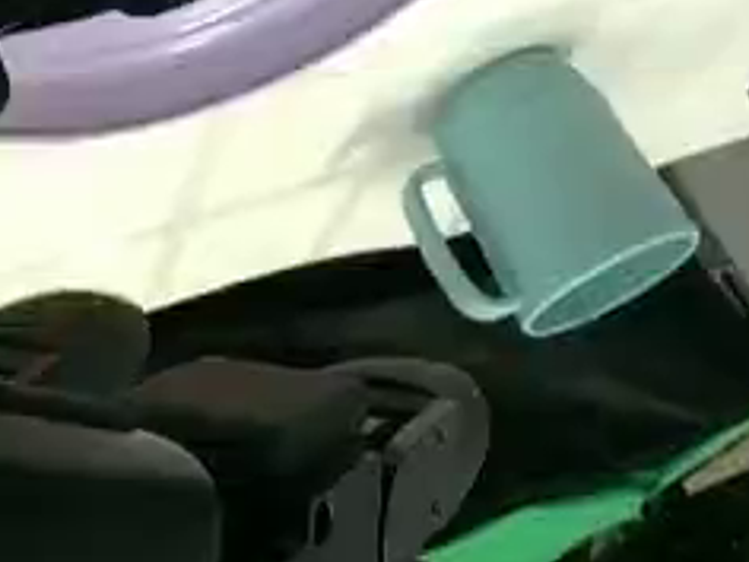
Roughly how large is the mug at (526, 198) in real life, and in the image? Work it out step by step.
Real span ≈ 11.2 cm
Edges: (448, 89), (607, 311)
Span in pixels = √((607 − 448)² + (311 − 89)²) = 273 px
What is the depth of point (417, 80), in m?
0.479
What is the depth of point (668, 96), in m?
0.618
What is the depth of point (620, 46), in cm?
53.5
